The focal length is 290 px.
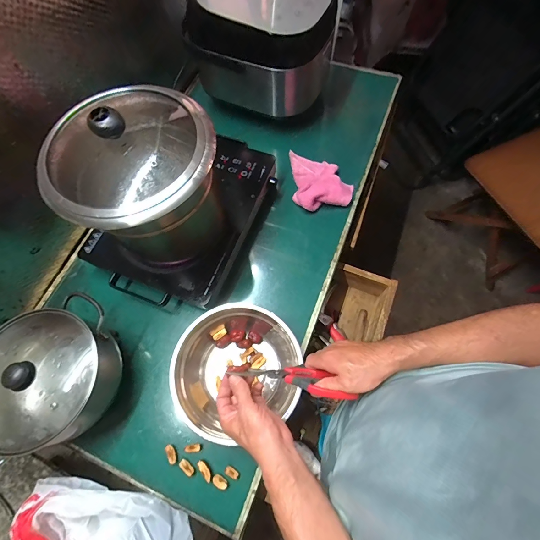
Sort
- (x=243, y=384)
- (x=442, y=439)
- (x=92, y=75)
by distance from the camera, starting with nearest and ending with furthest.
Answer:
(x=442, y=439), (x=243, y=384), (x=92, y=75)

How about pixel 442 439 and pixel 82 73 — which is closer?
pixel 442 439

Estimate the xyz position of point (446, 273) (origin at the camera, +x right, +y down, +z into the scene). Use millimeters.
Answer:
(963, 19, 1606)

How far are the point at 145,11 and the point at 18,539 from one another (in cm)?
113.2

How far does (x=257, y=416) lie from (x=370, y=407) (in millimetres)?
151

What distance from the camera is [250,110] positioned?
0.823 metres

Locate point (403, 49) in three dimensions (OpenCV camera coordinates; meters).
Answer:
(0.794, -1.309, 1.746)

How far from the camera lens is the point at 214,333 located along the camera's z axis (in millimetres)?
595

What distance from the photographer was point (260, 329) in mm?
603

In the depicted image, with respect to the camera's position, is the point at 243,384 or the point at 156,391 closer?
the point at 243,384

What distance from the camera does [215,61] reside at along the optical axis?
2.359ft

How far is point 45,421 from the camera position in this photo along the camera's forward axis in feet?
1.474

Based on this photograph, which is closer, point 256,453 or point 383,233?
point 256,453

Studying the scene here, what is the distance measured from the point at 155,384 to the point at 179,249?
0.896 ft

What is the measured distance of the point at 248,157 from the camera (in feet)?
2.327

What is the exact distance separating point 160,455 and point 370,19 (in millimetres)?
1945

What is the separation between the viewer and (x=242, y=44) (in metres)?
0.649

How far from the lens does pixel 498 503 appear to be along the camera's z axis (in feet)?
0.635

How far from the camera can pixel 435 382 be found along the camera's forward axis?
346 millimetres

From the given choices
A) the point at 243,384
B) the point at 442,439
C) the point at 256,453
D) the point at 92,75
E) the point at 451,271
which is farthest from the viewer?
the point at 451,271

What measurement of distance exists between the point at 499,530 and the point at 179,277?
0.545 metres

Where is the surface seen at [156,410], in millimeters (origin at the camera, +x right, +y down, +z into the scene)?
(-217, 270, 562)

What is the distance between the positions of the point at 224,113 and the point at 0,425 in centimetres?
86.3
